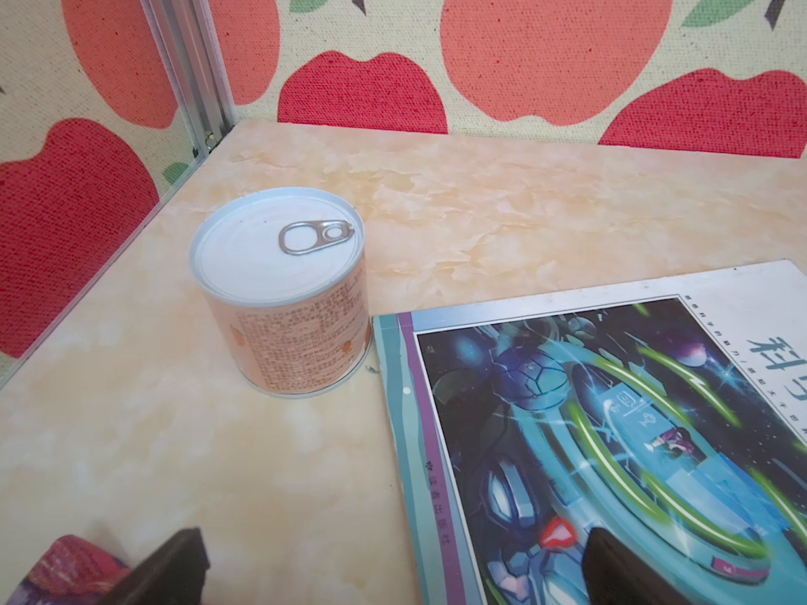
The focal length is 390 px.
how far ahead along the gripper direction is the small can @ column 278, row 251
Reply in plain English. Looks like 0.097 m.
Work out how much the end effector should move sideways and vertically to point at the small can. Reply in plain English. Slide 0.049 m left and 0.039 m up.
